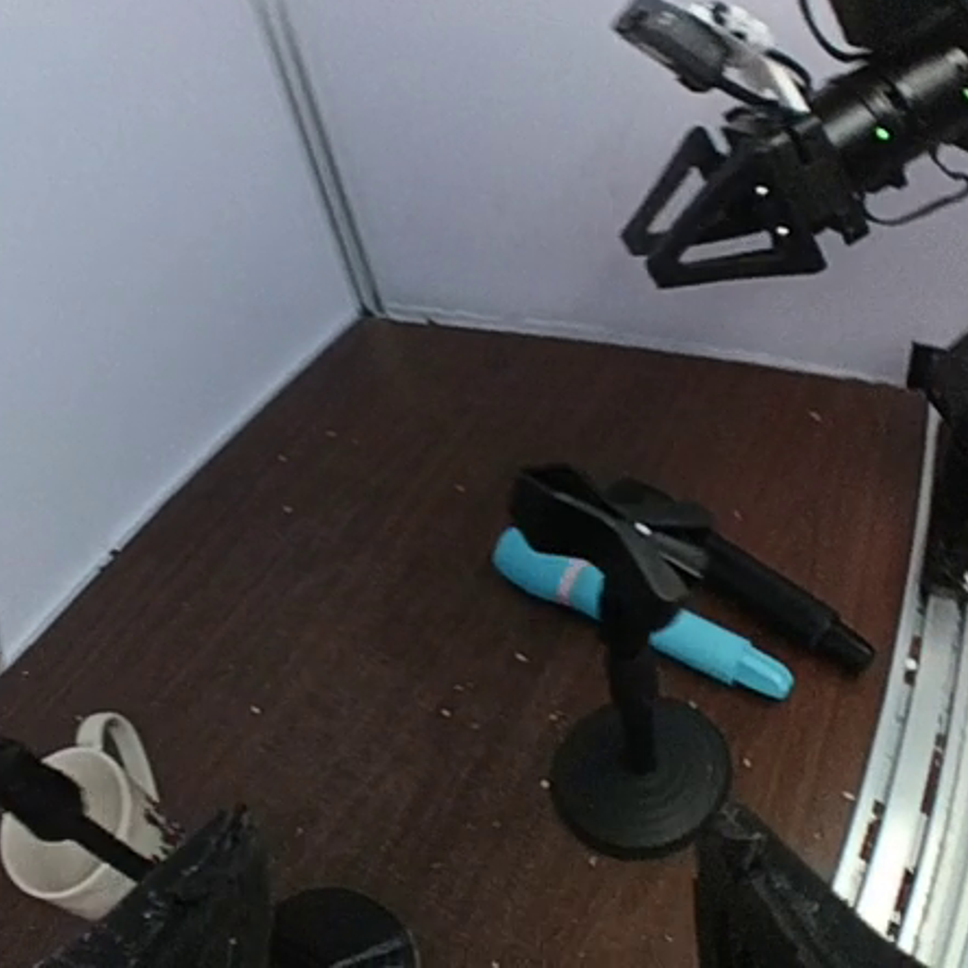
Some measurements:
**Question:** What about the white mug at pixel (110, 761), within 6.5 inches of the jaw tips? Answer yes or no.
**Answer:** No

